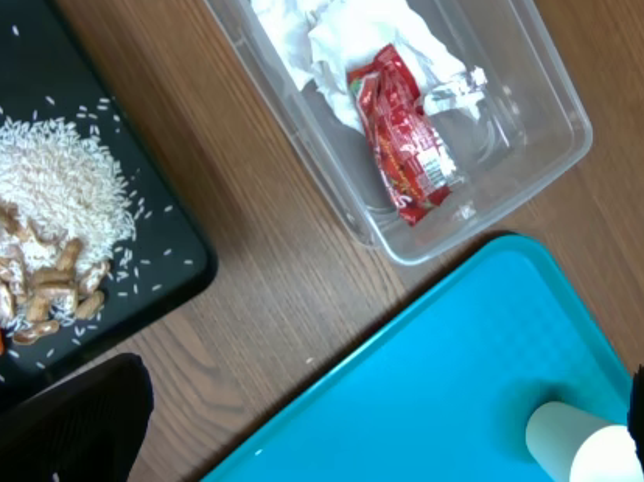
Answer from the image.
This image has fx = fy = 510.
Would you need to subtract from the black tray at pixel x=22, y=69's x-coordinate to reach the centre's x?
(A) no
(B) yes
(A)
Compared with panning left, does panning the camera right carry less or more chance of the black tray at pixel x=22, y=69 blocking the middle of the view?
(A) less
(B) more
(A)
